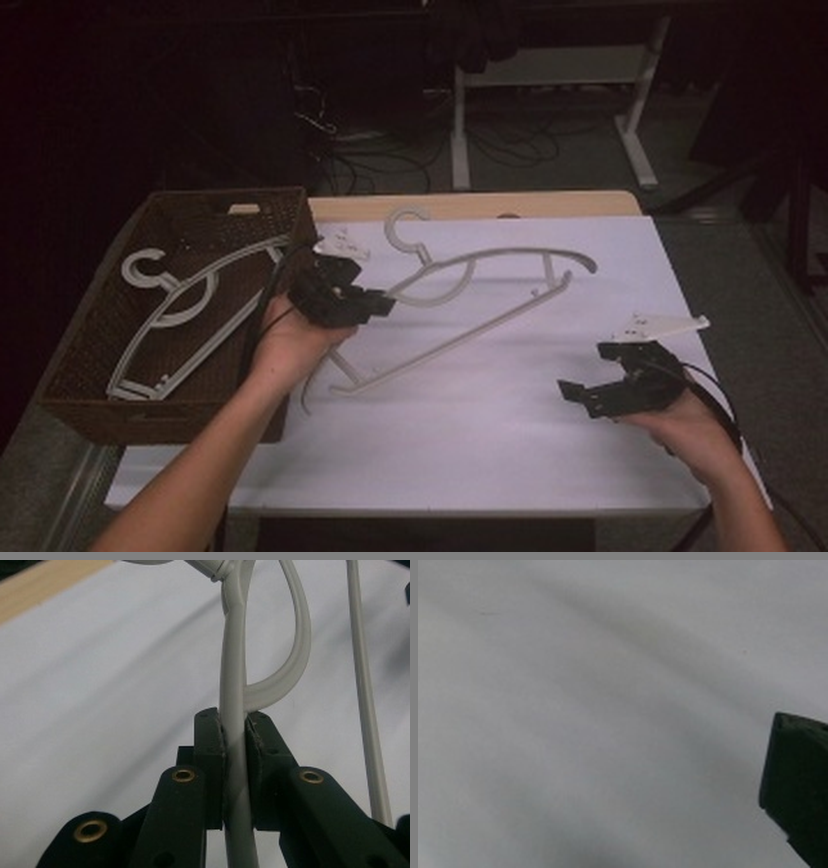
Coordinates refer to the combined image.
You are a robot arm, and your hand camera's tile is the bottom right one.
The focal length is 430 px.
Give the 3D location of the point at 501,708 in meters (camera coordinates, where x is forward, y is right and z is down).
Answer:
(0.177, -0.052, -0.002)

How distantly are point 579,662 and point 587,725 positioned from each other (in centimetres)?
3.2

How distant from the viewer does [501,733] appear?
0.561ft

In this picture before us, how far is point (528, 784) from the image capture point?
0.161 metres

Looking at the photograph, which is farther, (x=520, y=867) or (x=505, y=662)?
(x=505, y=662)

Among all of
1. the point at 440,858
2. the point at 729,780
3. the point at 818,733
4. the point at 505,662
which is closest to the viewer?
the point at 818,733

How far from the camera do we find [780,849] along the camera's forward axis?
158 mm

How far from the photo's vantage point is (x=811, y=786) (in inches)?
3.40

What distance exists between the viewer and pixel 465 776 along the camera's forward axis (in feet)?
0.526

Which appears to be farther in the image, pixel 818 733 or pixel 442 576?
pixel 442 576

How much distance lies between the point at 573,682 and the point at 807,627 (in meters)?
0.108

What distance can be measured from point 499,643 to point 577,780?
7.8cm

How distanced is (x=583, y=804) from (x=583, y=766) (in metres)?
0.015

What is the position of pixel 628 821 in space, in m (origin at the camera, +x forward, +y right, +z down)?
(0.158, 0.001, 0.039)

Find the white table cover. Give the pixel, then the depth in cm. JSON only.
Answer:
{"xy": [595, 639], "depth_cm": 19.9}

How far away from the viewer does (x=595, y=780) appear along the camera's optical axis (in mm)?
164

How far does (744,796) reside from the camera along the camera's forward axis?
0.546 feet

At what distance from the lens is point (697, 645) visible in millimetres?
201
